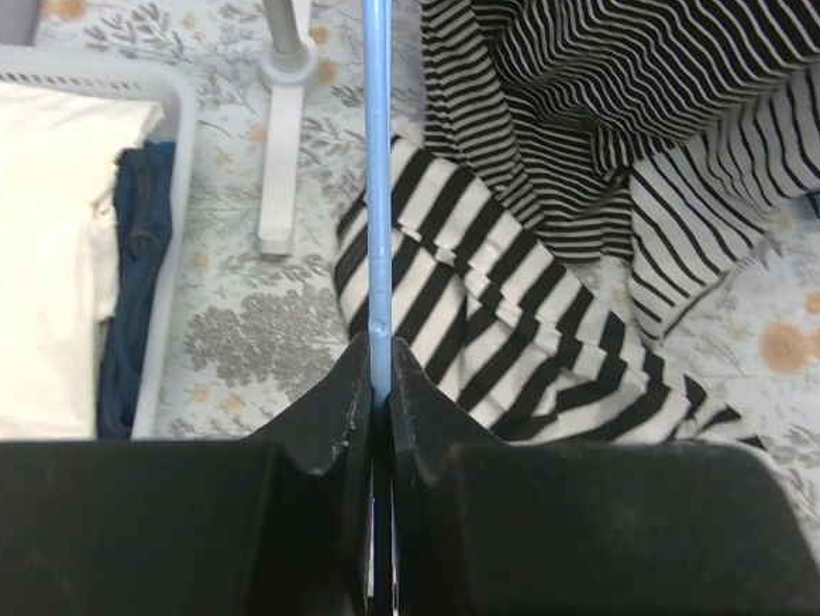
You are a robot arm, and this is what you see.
1. Which half of the photo, right or left, would you crop off to get rid of the part of the perforated white basket near x=76, y=72?
Left
2. In a right-to-left scan of the image, is the perforated white basket near x=76, y=72 met after or before the midpoint?
After
